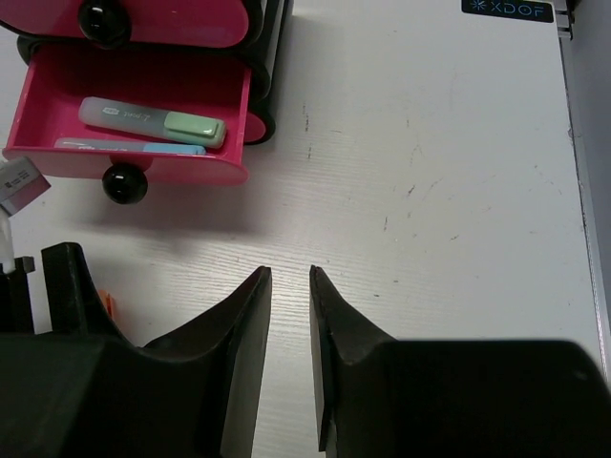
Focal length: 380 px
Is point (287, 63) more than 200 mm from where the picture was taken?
Yes.
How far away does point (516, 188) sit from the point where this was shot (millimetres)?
365 mm.
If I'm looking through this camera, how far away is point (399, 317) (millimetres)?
321 mm.
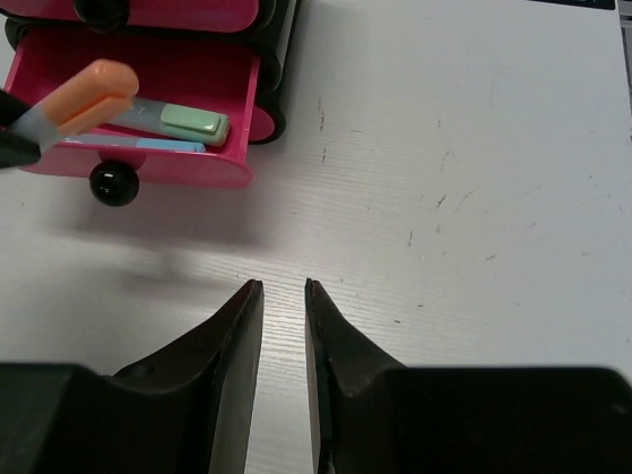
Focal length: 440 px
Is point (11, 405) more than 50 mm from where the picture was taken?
No.
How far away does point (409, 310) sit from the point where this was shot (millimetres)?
336 mm.
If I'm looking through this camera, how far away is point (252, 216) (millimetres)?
366 mm.
